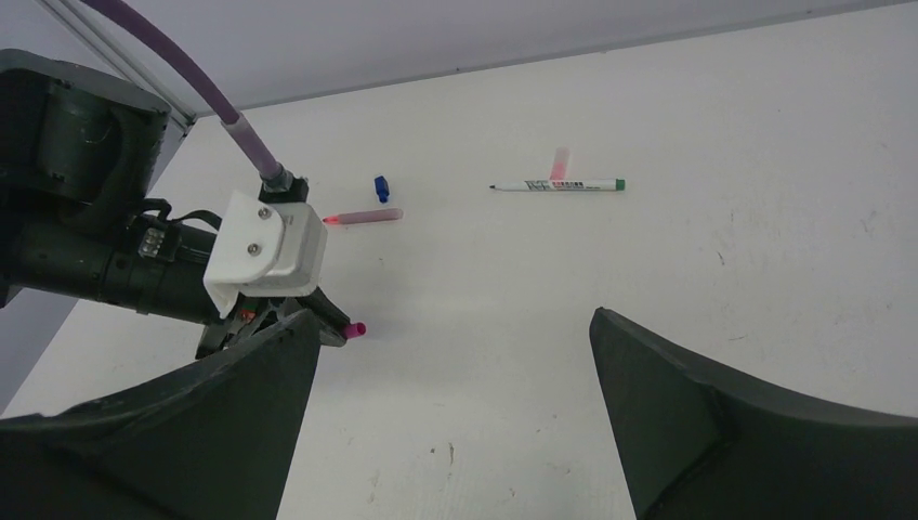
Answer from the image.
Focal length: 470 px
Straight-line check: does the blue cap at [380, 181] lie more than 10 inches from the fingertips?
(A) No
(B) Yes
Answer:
B
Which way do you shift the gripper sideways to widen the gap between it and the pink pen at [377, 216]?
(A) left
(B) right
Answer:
B
